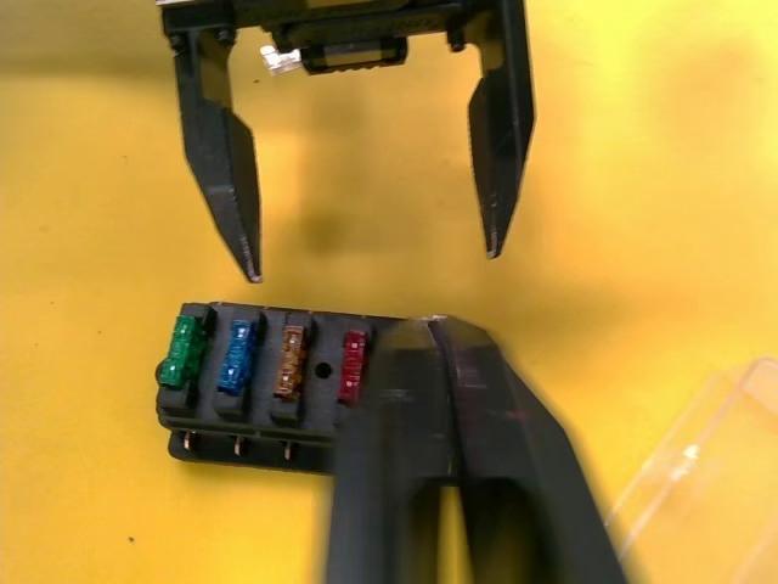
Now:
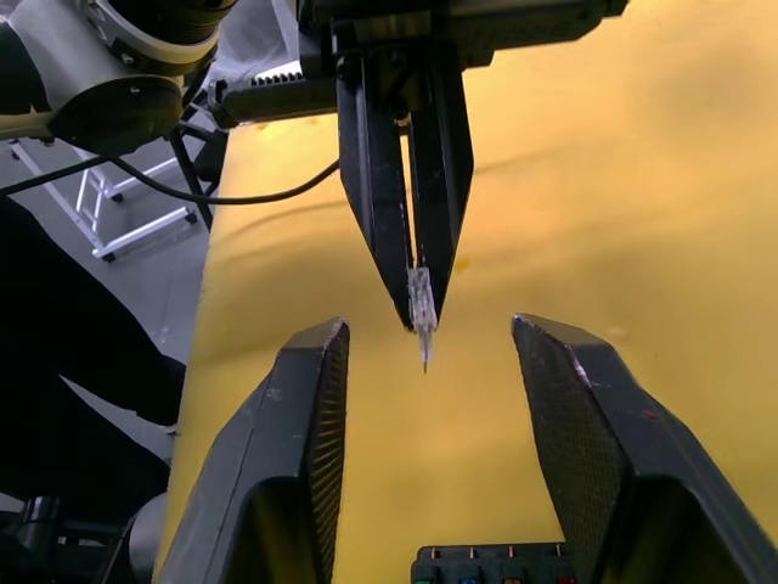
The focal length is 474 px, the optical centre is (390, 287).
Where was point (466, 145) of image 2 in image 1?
moved
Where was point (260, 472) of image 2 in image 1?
on the gripper
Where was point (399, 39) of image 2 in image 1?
moved
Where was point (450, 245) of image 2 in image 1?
on the gripper
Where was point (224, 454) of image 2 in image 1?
on the gripper
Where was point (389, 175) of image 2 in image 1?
moved
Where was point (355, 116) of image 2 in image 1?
moved
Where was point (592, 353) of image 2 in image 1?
on the gripper
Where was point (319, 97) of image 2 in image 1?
moved
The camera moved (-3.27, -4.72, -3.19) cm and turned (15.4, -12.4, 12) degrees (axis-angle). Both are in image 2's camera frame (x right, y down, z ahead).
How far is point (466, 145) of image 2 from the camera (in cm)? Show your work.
Match in image 1: it moved, so can't triangulate
Depth ≈ 11.6 cm
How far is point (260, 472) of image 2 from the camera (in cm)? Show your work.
Match in image 1: it moves with the camera, so can't triangulate
Depth ≈ 6.0 cm
